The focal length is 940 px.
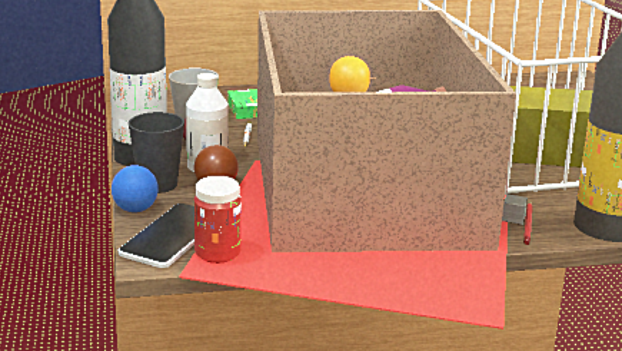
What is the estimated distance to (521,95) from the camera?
5.081 ft

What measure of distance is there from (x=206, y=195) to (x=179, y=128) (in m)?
0.22

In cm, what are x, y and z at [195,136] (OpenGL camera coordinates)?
(-17.9, 5.9, -144.0)

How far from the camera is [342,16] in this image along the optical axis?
152.1cm

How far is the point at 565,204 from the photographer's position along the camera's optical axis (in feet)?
4.64

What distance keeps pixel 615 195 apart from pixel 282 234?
446mm

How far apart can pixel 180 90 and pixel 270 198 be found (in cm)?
40.7

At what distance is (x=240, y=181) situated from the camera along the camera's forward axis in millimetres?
1443

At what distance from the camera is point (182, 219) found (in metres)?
1.30

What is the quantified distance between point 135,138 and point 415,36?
50.1 cm

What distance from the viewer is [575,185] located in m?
1.45

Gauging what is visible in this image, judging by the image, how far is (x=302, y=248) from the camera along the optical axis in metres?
1.25

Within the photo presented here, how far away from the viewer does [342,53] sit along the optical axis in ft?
5.08

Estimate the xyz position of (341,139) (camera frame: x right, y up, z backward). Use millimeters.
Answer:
(37, 45, -1185)

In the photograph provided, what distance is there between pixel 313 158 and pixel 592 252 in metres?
0.41

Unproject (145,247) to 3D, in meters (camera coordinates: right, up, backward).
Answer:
(-0.218, -0.094, -1.226)

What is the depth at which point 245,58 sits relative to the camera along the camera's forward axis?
1.82 m
